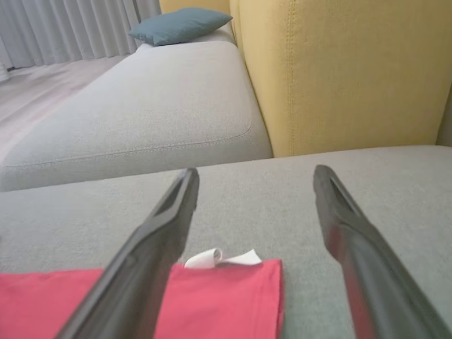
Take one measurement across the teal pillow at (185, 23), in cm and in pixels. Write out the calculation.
Actual span ≈ 51.2 cm
Edge pixels: (136, 38), (224, 13)
Apparent span = √((224 - 136)² + (38 - 13)²) = 91 px
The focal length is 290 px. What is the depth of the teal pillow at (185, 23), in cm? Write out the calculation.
Distance from the camera = focal length × actual span / apparent span = 290 × 51.2 / 91 = 163.2 cm
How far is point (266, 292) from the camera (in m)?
0.204
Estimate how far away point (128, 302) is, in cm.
6.0
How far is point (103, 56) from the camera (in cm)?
343.9
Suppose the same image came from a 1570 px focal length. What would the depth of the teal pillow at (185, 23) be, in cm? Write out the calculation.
Distance from the camera = focal length × actual span / apparent span = 1570 × 51.2 / 91 = 883.3 cm
